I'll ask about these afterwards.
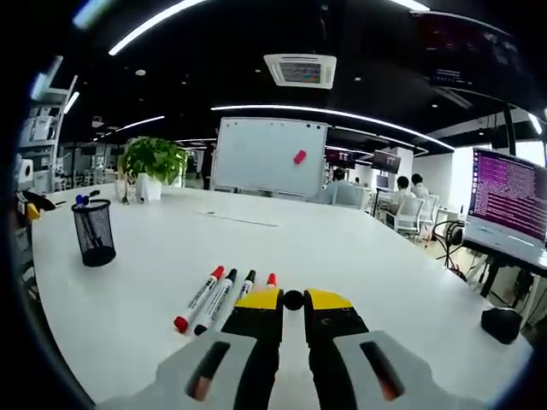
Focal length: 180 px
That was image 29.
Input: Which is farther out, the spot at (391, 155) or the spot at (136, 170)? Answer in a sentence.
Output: Ranking the spot at (391, 155) and the spot at (136, 170) by depth, the farther comes out as the spot at (391, 155).
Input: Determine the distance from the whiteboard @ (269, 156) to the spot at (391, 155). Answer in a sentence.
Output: A straight line from the whiteboard @ (269, 156) to the spot at (391, 155) would be 8.8 feet long.
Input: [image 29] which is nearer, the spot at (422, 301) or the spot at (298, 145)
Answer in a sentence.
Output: Of the spot at (422, 301) and the spot at (298, 145), the shallower in depth is the spot at (422, 301).
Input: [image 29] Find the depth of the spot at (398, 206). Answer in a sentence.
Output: The spot at (398, 206) appears at a camera distance of 7.9 feet.
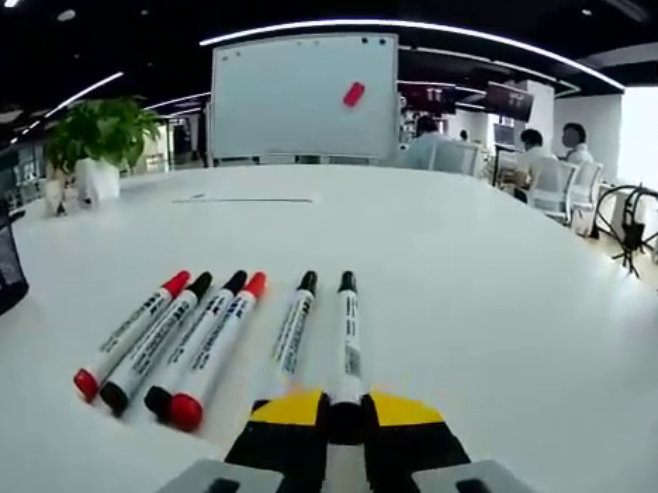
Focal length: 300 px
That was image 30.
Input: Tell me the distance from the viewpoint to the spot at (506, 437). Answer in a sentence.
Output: The picture puts the spot at (506, 437) at a depth of 0.3 feet.
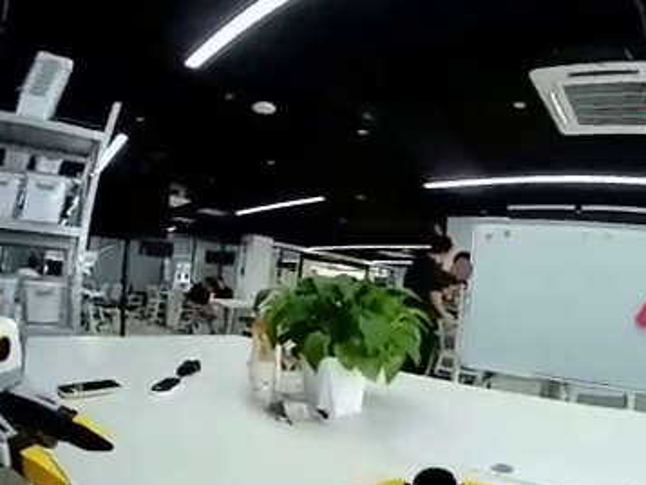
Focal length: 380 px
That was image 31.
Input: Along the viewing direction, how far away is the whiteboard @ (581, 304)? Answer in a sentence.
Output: The picture puts the whiteboard @ (581, 304) at a depth of 3.6 feet.
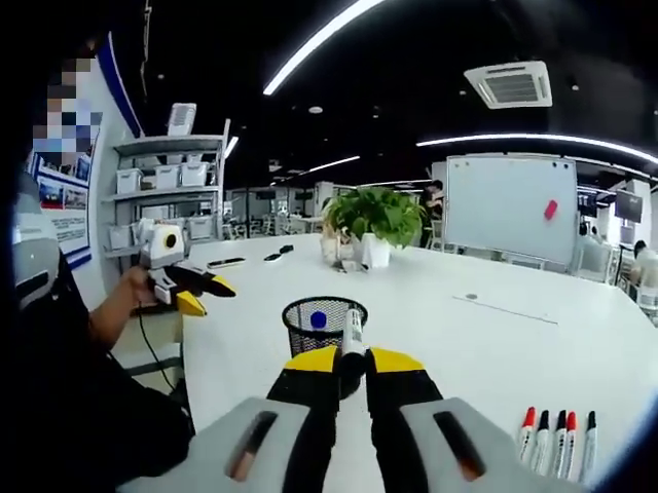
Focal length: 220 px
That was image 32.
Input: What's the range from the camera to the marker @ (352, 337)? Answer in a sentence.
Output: In camera coordinates, the marker @ (352, 337) has a depth of 0.4 feet.
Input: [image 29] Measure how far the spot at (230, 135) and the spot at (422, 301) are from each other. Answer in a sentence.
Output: The actual distance between the spot at (230, 135) and the spot at (422, 301) is close to 5.2 feet.
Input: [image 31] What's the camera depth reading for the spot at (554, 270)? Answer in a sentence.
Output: Measured from the camera, the spot at (554, 270) is 3.9 feet away.
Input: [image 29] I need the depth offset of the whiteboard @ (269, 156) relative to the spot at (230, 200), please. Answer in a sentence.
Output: The range offset of the whiteboard @ (269, 156) beyond the spot at (230, 200) is 1.6 feet.
